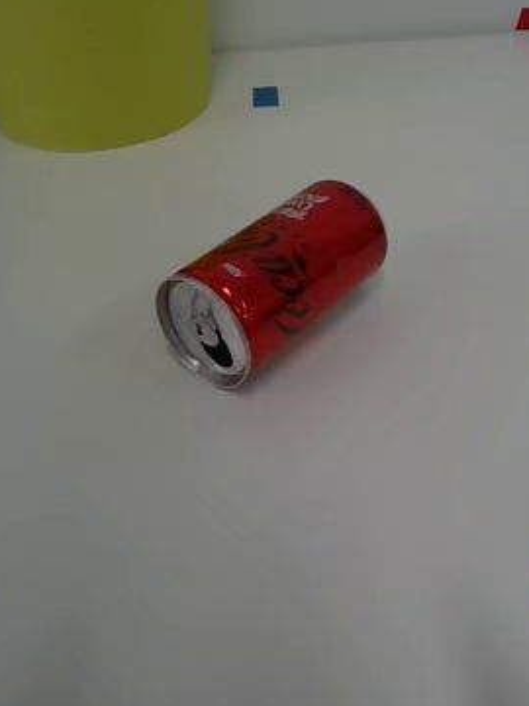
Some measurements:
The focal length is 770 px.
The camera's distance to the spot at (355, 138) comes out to 51.1 centimeters.
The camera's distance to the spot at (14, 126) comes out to 52.2 centimeters.
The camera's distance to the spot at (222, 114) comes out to 55.1 centimeters.
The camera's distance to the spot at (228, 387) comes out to 32.5 centimeters.
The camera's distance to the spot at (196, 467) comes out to 29.3 centimeters.
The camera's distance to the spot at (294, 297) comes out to 31.4 centimeters.
